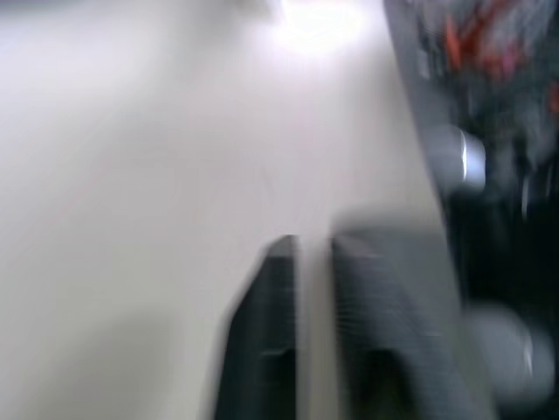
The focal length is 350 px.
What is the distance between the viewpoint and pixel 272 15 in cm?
32.9

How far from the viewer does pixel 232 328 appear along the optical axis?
0.067 metres

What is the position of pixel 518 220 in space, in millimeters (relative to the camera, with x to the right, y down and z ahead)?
(254, 8, 367)

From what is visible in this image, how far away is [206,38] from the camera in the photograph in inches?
11.07

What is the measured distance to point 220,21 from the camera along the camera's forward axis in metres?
0.301

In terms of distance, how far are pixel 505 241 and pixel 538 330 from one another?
0.092 m

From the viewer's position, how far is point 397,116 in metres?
0.291

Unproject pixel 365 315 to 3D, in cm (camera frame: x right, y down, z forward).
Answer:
(1.5, 1.9, 6.2)

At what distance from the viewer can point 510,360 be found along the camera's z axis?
1.054 ft

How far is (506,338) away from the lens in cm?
33.0

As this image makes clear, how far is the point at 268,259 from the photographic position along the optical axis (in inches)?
3.19

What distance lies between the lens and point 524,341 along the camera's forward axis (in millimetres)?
327

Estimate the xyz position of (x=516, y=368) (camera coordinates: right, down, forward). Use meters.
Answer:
(0.219, 0.145, 0.318)
